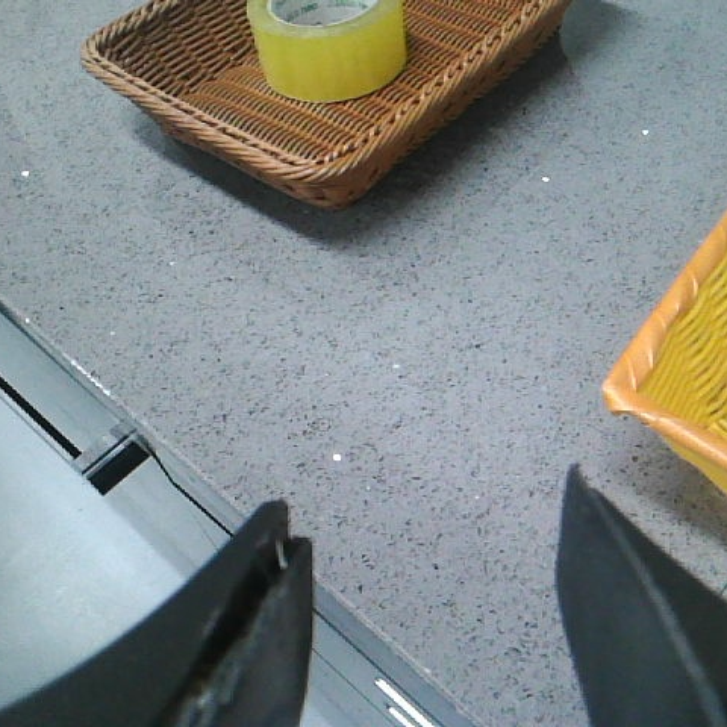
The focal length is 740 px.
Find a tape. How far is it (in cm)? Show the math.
Location: (323, 49)
Opposite edges: (258, 50), (405, 50)
Apparent span = 405 - 258 = 147 px
Physical span ≈ 10.5 cm
Depth = focal length * physical span / apparent span = 740 * 10.5 / 147 = 52.9 cm
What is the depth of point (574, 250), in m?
0.454
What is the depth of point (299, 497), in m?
0.361
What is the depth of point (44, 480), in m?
1.391
